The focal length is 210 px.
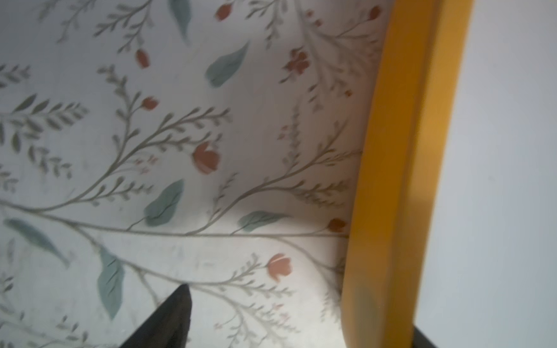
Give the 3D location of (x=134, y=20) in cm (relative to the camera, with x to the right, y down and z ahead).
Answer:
(-7.9, -7.9, 11.5)

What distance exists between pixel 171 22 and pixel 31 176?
0.369 feet

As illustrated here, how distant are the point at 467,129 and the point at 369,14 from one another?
8.5 centimetres

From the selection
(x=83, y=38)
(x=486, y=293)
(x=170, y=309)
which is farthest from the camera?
(x=486, y=293)

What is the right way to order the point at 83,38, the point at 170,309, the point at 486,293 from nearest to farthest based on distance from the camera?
1. the point at 170,309
2. the point at 83,38
3. the point at 486,293

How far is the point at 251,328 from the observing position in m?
0.13

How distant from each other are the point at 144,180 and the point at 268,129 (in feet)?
0.25

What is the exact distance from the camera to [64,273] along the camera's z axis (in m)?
0.12

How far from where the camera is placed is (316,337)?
133 millimetres

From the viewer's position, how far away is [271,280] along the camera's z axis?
12.9 cm

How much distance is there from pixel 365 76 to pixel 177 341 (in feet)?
0.50

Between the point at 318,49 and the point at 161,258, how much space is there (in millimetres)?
146

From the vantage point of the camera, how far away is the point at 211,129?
0.397ft

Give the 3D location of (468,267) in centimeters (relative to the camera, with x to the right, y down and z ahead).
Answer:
(11.7, 5.4, 13.5)

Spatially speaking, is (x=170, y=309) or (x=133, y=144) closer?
(x=170, y=309)

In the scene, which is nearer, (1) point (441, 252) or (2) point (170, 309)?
(2) point (170, 309)

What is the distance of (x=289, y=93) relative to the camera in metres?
0.12

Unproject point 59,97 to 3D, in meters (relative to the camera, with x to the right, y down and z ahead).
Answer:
(-0.121, -0.040, 0.115)

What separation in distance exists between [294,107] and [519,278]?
6.78 inches

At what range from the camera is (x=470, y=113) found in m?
0.13

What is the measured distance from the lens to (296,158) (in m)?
0.13

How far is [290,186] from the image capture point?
12.6cm

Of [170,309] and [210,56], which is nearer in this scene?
[170,309]
